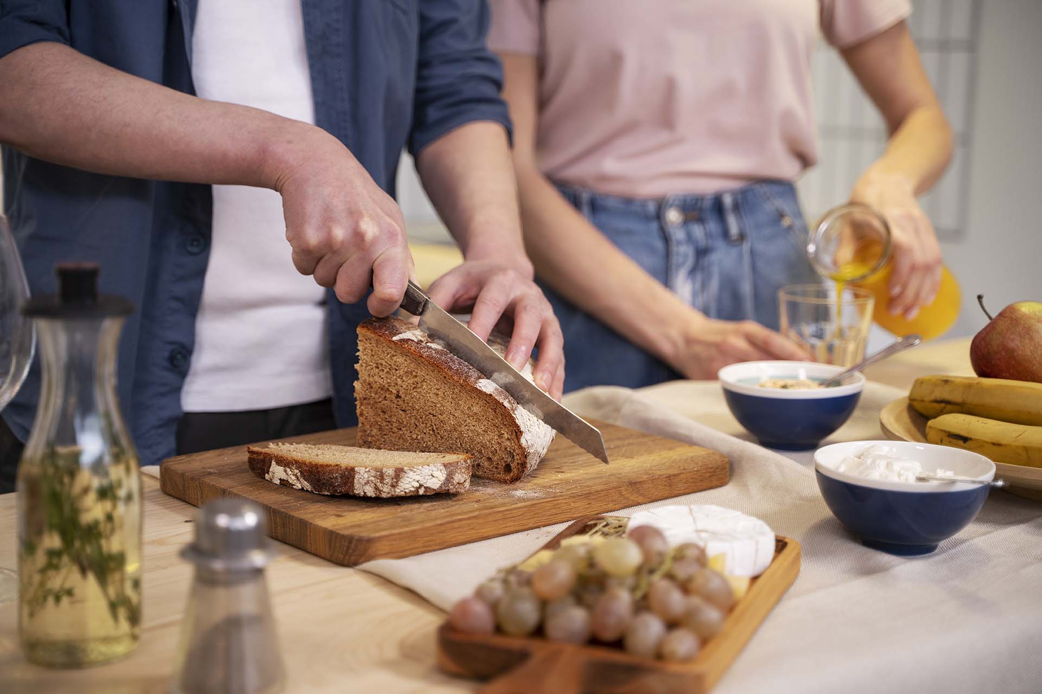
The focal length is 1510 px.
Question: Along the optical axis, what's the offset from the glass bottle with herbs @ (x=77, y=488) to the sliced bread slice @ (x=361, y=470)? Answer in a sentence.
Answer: That's about 27.8 cm.

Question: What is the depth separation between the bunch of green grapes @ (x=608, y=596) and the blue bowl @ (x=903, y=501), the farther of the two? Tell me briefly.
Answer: By about 15.8 cm.

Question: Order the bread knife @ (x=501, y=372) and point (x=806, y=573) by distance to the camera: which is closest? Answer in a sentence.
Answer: I'd say point (x=806, y=573).

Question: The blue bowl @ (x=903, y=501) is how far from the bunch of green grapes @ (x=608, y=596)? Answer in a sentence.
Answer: The distance is about 26.2 cm.

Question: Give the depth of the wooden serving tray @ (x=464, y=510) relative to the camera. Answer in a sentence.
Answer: Its depth is about 109.1 cm.

